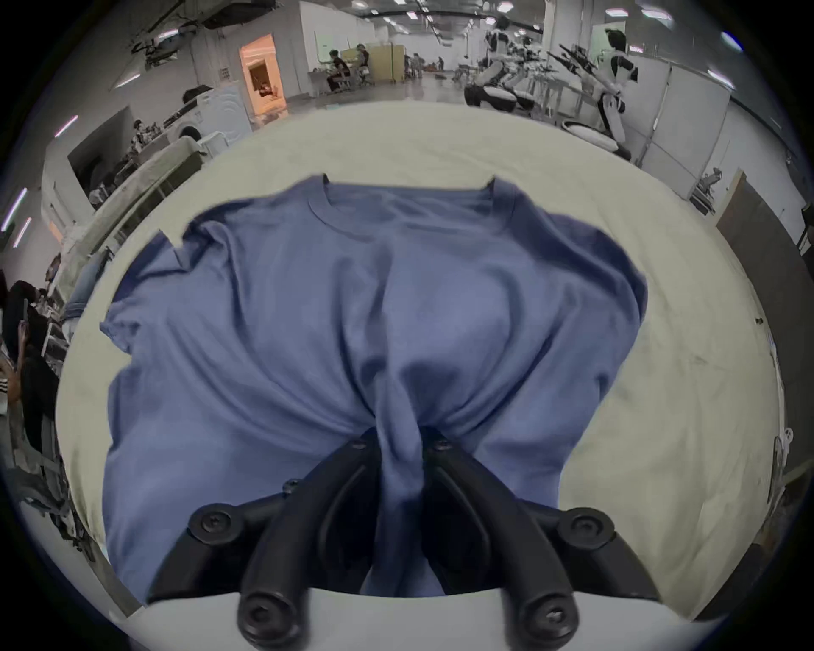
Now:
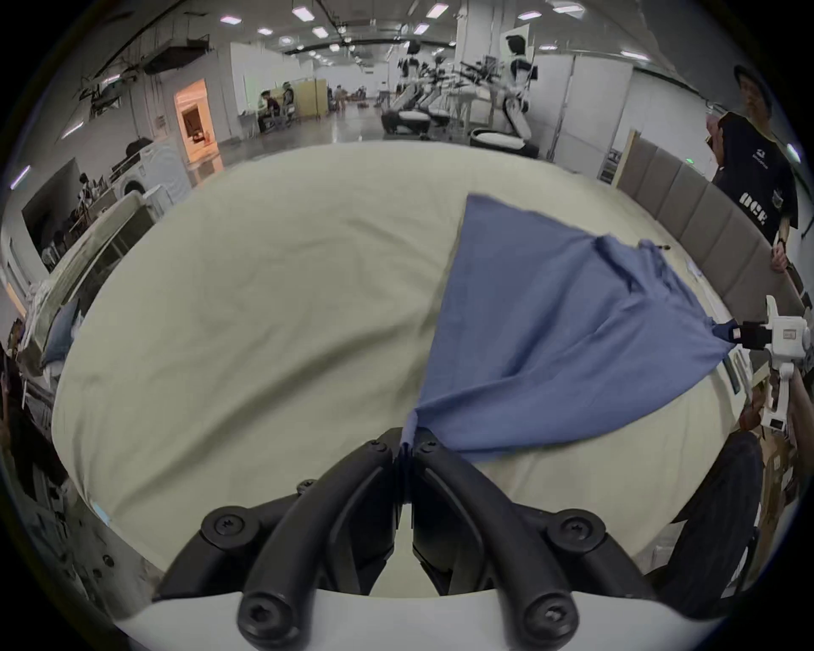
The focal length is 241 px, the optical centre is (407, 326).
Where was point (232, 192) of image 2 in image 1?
[297, 140]
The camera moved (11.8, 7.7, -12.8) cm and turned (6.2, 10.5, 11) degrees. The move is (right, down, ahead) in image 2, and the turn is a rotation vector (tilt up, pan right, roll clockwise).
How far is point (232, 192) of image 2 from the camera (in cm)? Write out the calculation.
Same point in image 1: (297, 140)
Lens distortion: too large to triangulate
Depth ≈ 46.8 cm
